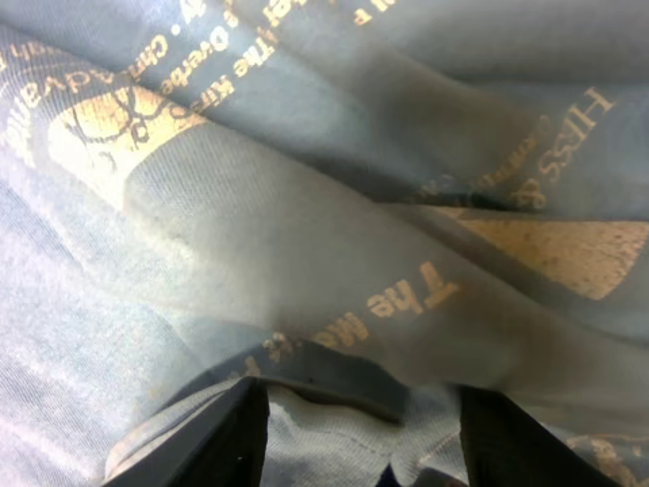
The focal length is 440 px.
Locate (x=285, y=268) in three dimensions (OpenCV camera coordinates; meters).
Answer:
(-0.008, 0.005, 0.094)

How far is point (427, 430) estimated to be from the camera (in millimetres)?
97

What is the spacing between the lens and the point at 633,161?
0.08m

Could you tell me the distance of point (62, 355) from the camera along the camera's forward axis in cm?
13.5

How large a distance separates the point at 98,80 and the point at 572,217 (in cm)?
10.9

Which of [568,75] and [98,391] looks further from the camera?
[98,391]

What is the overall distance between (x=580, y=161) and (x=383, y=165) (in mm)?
40

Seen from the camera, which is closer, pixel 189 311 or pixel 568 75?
pixel 568 75

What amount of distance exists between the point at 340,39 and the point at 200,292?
0.07 meters

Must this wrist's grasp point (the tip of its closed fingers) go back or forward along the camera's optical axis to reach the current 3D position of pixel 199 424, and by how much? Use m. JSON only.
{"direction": "back", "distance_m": 0.023}

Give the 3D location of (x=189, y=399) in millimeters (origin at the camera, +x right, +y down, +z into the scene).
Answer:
(-36, 42, 120)

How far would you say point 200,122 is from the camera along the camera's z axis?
9.7cm

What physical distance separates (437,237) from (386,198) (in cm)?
1.5

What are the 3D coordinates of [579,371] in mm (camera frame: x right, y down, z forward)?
(52, 26, 85)

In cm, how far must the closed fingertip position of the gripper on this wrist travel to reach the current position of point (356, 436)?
1.2

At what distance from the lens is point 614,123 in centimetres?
7.9

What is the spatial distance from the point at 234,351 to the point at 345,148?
0.189 ft

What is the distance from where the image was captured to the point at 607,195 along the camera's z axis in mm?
82

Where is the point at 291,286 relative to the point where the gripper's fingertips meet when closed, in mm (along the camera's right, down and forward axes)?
(-15, -25, 0)

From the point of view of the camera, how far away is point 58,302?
13.2 centimetres

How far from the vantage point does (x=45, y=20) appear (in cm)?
11.3

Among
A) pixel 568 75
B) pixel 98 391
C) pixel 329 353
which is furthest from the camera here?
pixel 98 391

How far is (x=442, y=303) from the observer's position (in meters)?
0.09

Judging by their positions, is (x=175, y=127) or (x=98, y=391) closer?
(x=175, y=127)

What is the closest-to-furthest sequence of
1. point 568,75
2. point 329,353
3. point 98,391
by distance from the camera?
point 568,75 → point 329,353 → point 98,391

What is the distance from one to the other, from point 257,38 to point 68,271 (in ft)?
0.27

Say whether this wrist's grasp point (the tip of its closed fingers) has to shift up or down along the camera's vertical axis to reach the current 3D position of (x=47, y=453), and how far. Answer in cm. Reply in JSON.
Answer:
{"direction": "down", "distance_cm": 3.1}
